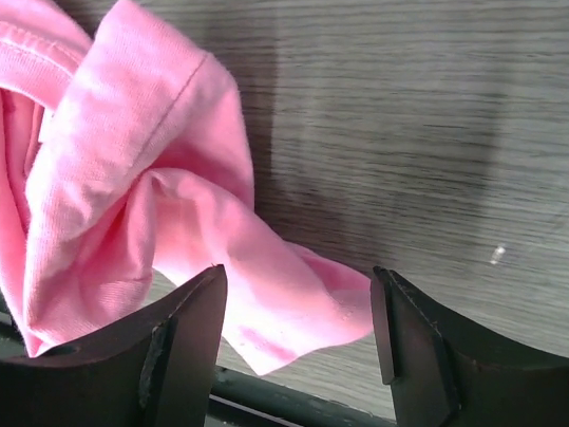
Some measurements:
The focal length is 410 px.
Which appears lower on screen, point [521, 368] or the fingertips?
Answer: point [521, 368]
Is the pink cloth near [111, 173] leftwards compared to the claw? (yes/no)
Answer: yes
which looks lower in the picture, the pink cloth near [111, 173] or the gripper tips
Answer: the gripper tips
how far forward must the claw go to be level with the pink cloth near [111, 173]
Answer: about 0.9 cm
